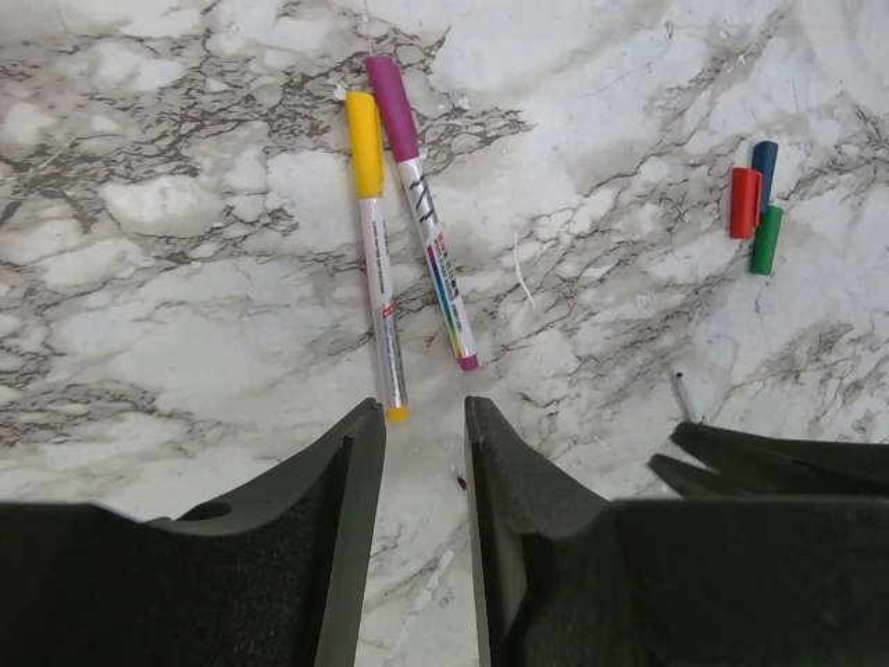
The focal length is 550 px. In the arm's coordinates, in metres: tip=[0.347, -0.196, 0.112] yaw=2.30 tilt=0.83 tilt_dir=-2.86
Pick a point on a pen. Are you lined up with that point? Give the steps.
Pen: pixel (386, 82)
Spot straight below the gripper: (333, 352)
Gap right in the picture ≈ 0.022 m
Gap up in the picture ≈ 0.112 m
Picture right, in the arm's axes = (cos(yaw), sin(yaw)) = (cos(2.30), sin(2.30)) = (-0.666, 0.746)
Picture up, in the arm's axes = (-sin(yaw), cos(yaw)) = (-0.746, -0.666)
Move = gap right * picture right + gap up * picture up = 0.022 * (-0.666, 0.746) + 0.112 * (-0.746, -0.666) = (-0.098, -0.058) m
Target = tip + move = (0.347, -0.196) + (-0.098, -0.058) = (0.249, -0.254) m
Distance to move = sqrt((-0.098)^2 + (-0.058)^2) = 0.114 m
Lined up (within 0.02 m)? 0.114 >= 0.02, so no
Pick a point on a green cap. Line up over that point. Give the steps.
Green cap: pixel (770, 221)
Spot straight below the gripper: (333, 352)
Gap right in the picture ≈ 0.266 m
Gap up in the picture ≈ 0.062 m
Picture right, in the arm's axes = (cos(yaw), sin(yaw)) = (cos(2.30), sin(2.30)) = (-0.666, 0.746)
Picture up, in the arm's axes = (-sin(yaw), cos(yaw)) = (-0.746, -0.666)
Move = gap right * picture right + gap up * picture up = 0.266 * (-0.666, 0.746) + 0.062 * (-0.746, -0.666) = (-0.223, 0.157) m
Target = tip + move = (0.347, -0.196) + (-0.223, 0.157) = (0.124, -0.039) m
Distance to move = sqrt((-0.223)^2 + 0.157^2) = 0.273 m
Lined up before the move (within 0.02 m)? 0.273 >= 0.02, so no
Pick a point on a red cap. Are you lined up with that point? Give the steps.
Red cap: pixel (745, 179)
Spot straight below the gripper: (333, 352)
Gap right in the picture ≈ 0.241 m
Gap up in the picture ≈ 0.085 m
Picture right, in the arm's axes = (cos(yaw), sin(yaw)) = (cos(2.30), sin(2.30)) = (-0.666, 0.746)
Picture up, in the arm's axes = (-sin(yaw), cos(yaw)) = (-0.746, -0.666)
Move = gap right * picture right + gap up * picture up = 0.241 * (-0.666, 0.746) + 0.085 * (-0.746, -0.666) = (-0.224, 0.123) m
Target = tip + move = (0.347, -0.196) + (-0.224, 0.123) = (0.123, -0.073) m
Distance to move = sqrt((-0.224)^2 + 0.123^2) = 0.256 m
Lined up (within 0.02 m)? 0.256 >= 0.02, so no
